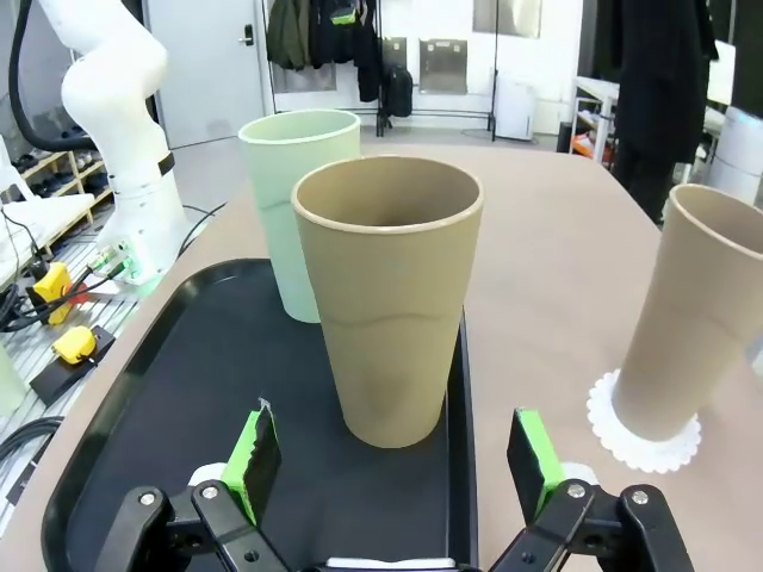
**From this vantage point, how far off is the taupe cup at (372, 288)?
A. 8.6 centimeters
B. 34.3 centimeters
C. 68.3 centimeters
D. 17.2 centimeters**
D.

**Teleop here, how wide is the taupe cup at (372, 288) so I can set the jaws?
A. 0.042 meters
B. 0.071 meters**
B.

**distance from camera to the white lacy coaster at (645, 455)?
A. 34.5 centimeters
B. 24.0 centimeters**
B.

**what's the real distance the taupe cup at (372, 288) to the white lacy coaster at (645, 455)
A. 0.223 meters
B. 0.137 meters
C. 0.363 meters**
A.

